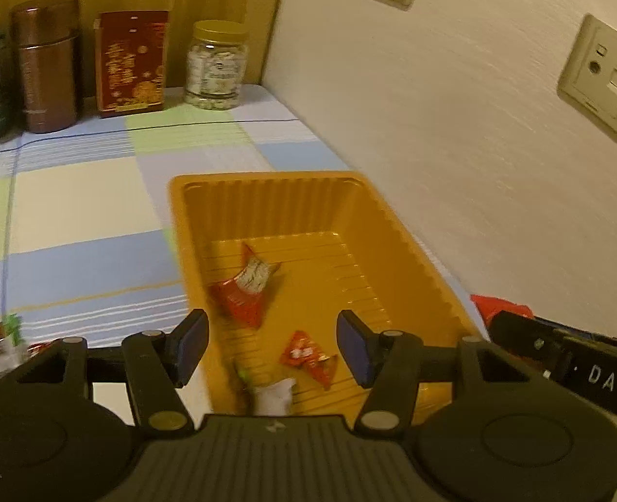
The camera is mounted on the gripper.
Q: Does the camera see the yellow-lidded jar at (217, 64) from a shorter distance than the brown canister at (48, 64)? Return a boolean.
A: false
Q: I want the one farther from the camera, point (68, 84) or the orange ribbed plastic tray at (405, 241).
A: point (68, 84)
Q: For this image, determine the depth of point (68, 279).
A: ~0.274 metres
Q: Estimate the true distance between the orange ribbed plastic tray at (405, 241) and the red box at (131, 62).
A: ~0.437 metres
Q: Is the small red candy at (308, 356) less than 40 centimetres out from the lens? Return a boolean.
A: true
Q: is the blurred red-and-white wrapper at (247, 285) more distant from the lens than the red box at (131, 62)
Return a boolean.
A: false
